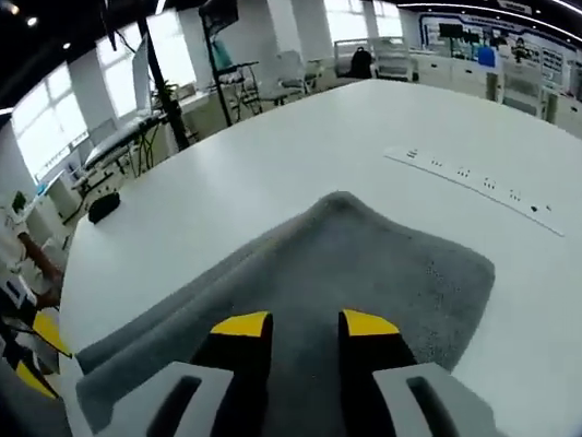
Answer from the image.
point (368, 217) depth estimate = 7.8 inches.
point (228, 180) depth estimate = 13.9 inches.
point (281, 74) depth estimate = 116.9 inches.
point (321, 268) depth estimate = 7.0 inches.
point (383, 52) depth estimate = 80.7 inches.
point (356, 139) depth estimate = 14.8 inches.
